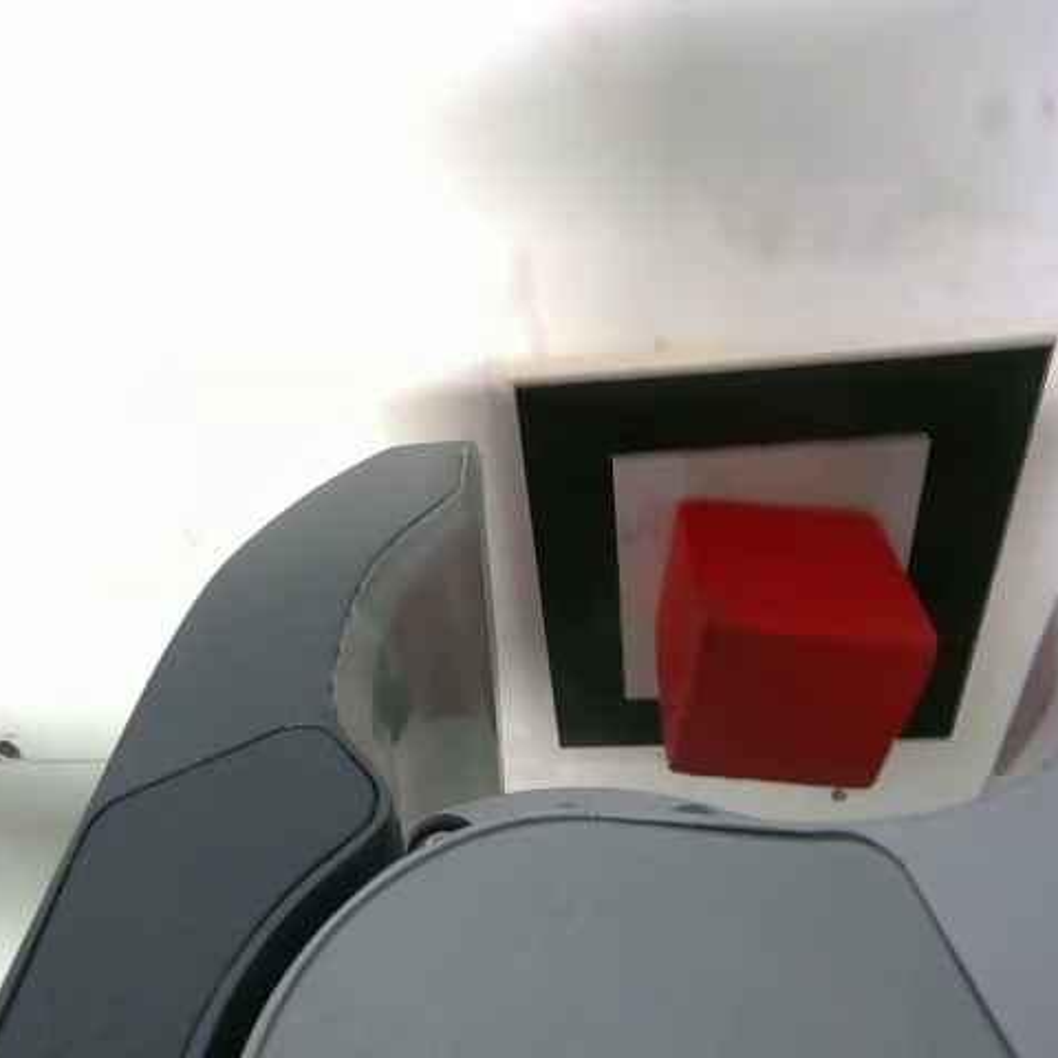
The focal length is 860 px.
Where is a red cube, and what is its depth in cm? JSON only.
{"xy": [794, 638], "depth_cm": 14.5}
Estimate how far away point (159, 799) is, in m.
0.071
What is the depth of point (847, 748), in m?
0.157
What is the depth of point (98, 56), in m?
0.141
